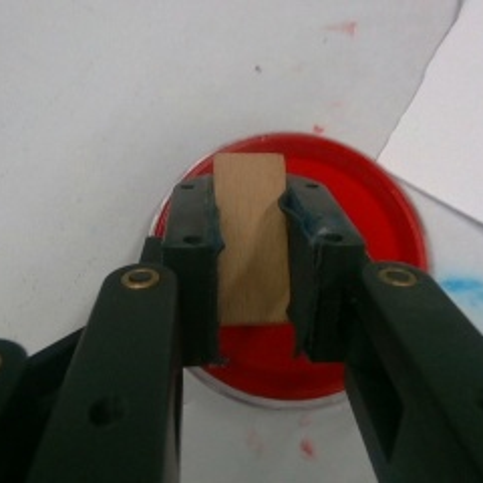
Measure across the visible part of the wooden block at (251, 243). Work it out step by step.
True size ≈ 4.0 cm
Edge pixels: (248, 155), (254, 323)
Size in the image = sqrt((254 - 248)^2 + (323 - 155)^2) = 168 px
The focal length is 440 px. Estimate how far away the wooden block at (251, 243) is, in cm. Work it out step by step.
Depth = focal length * true size / size in the image = 440 * 4.0 / 168 = 10.5 cm
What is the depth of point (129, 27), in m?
0.17
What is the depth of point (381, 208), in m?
0.13
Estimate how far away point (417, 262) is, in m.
0.12
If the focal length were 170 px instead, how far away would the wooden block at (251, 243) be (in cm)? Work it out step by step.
Depth = focal length * true size / size in the image = 170 * 4.0 / 168 = 4.0 cm
